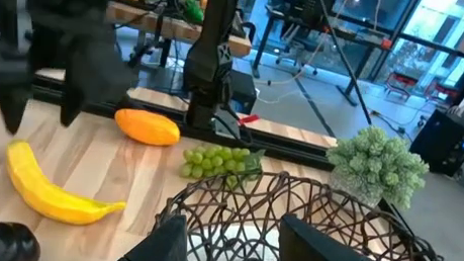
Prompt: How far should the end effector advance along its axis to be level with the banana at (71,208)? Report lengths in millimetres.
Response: 248 mm more.

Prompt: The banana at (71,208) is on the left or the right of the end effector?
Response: The answer is left.

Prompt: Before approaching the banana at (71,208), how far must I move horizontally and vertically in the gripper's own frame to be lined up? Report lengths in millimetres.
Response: Move the gripper 170 mm left and 112 mm down.

